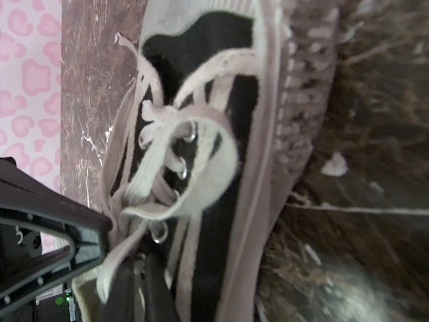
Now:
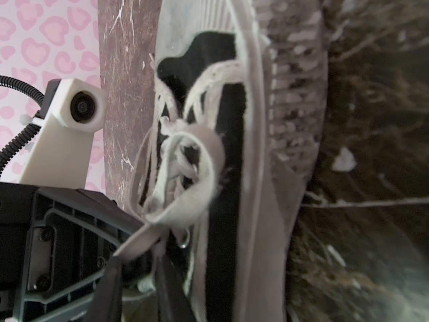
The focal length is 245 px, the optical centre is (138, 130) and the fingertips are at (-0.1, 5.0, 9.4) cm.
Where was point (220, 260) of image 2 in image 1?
[209, 262]
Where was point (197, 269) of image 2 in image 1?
[184, 270]
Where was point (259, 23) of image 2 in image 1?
[283, 11]
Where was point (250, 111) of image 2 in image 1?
[260, 108]
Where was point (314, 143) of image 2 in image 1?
[310, 146]
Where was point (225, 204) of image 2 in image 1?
[222, 204]
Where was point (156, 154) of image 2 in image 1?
[134, 140]
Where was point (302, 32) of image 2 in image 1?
[320, 29]
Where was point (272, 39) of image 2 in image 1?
[294, 31]
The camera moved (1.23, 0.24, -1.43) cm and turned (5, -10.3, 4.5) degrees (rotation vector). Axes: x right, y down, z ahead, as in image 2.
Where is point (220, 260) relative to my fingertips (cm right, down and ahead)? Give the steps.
In image 1: (209, 262)
Lens distortion: small
Corrected for the turn = (209, 262) rotated by (-5, 10.3, -4.5) degrees = (278, 294)
Disparity in x = 278 − 220 = 58 px
Pixels from centre = 278 − 138 = 140 px
Depth = (focal length × move right − pixels from centre × move ahead) / disparity = (245 × 1.23 − 140 × (-1.43)) / 58 = (301.35 − (-200.2)) / 58 = 501.55 / 58 = 8.6 cm
Right of the camera ≈ 2.9 cm
Down from the camera ≈ 4.3 cm
From the fingertips = (right, down, depth) − fingertips = (2.9, 4.3, 8.6) − (-0.1, 5.0, 9.4) = (3.0, -0.7, -0.8) cm
Is that point where the fingertips would close? maybe
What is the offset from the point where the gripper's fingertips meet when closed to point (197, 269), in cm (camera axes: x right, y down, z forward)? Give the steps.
In image 1: (184, 270)
Lens distortion: small
Corrected for the turn = (184, 270) rotated by (-5, 10.3, -4.5) degrees = (249, 303)
Disparity in x = 249 − 197 = 52 px
Pixels from centre = 249 − 138 = 111 px
Depth = (focal length × move right − pixels from centre × move ahead) / disparity = (245 × 1.23 − 111 × (-1.43)) / 52 = (301.35 − (-158.73)) / 52 = 460.08 / 52 = 8.8 cm
Right of the camera ≈ 2.2 cm
Down from the camera ≈ 4.7 cm
From the fingertips = (right, down, depth) − fingertips = (2.2, 4.7, 8.8) − (-0.1, 5.0, 9.4) = (2.3, -0.3, -0.6) cm
Is that point where the fingertips would close? maybe
